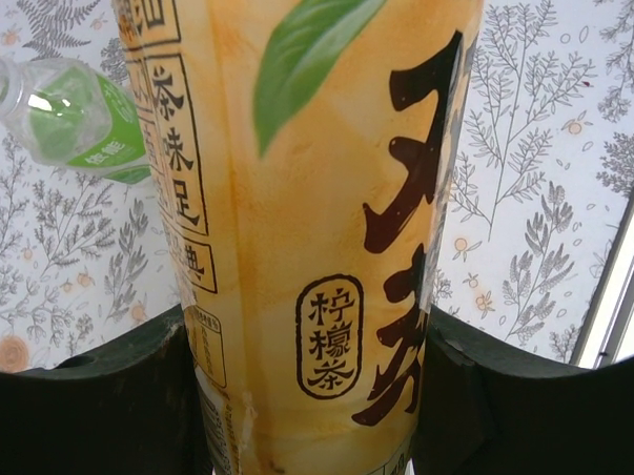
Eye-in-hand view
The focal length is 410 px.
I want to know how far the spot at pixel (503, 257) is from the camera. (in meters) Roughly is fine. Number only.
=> 0.28
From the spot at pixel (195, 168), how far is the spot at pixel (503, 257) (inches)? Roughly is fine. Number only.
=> 10
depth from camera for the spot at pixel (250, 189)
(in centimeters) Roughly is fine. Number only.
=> 6
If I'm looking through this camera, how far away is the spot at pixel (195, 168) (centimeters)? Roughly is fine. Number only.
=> 6
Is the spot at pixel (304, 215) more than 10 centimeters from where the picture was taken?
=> no
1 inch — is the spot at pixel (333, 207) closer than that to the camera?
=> no
